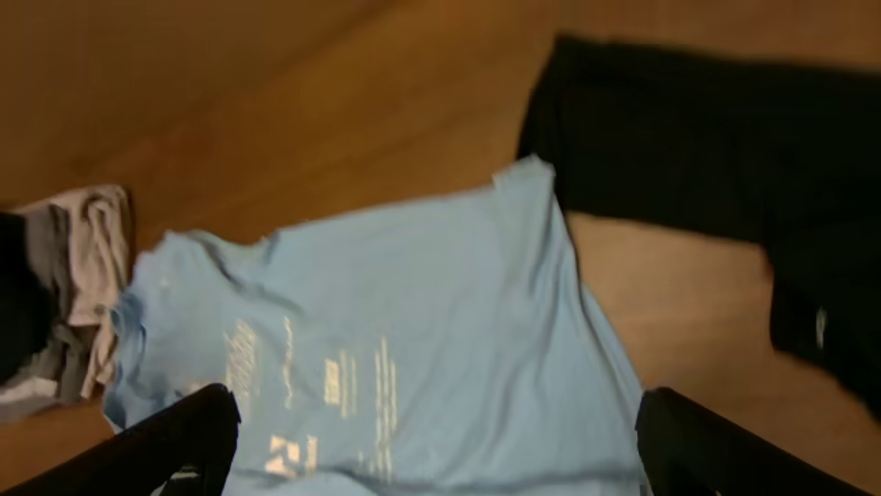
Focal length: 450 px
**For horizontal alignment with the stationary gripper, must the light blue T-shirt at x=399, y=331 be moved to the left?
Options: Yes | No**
No

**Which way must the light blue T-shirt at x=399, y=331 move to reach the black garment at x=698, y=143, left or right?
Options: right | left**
right

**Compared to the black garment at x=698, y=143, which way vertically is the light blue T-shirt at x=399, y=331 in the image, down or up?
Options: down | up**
down

